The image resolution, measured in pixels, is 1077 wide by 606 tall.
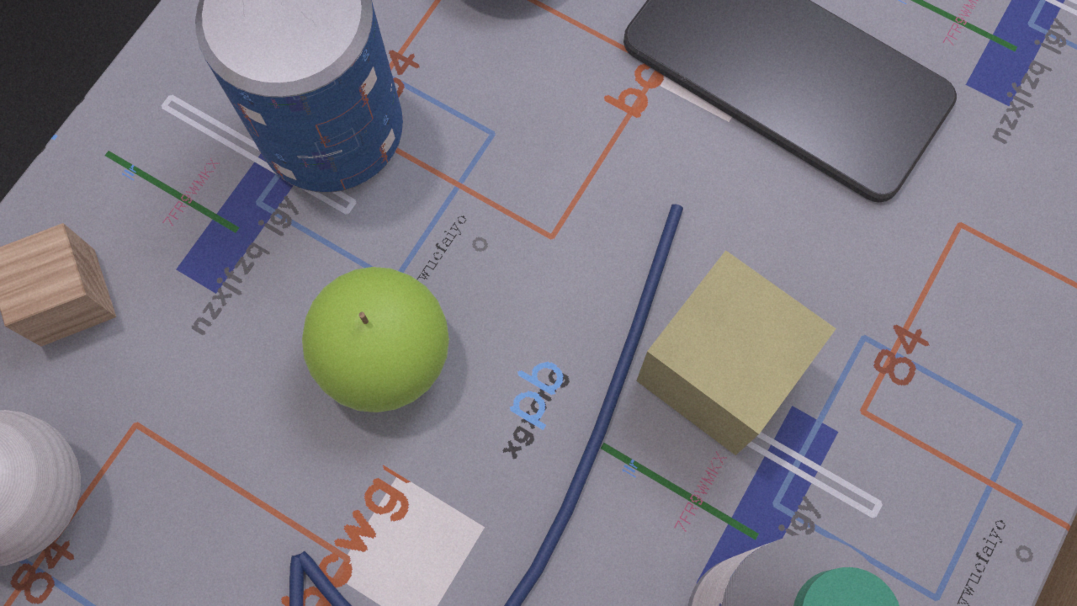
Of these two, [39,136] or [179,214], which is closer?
[179,214]

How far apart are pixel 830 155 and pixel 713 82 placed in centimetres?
6.9

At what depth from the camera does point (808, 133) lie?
1.784ft

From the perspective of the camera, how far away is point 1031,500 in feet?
1.638

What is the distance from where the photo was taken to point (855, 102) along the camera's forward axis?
549 millimetres

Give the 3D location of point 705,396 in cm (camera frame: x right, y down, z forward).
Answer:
(7.0, 3.9, 45.7)

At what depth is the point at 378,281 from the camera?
47.3cm

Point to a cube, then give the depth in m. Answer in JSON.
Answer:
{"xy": [733, 353], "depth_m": 0.461}

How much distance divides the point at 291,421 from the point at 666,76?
256 mm

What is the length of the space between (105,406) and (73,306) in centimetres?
5.1

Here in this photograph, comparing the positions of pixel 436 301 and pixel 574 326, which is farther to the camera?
pixel 574 326

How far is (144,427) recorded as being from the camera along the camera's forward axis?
0.511m

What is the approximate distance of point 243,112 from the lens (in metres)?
0.473

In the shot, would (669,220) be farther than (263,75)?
Yes

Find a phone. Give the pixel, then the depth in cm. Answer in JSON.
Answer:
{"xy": [800, 83], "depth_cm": 55.2}

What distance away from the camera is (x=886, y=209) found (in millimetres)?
541

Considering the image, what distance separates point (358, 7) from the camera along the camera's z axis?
450 millimetres

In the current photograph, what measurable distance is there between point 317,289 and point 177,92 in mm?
133

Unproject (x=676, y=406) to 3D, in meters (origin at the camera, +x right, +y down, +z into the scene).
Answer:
(0.064, 0.048, 0.505)
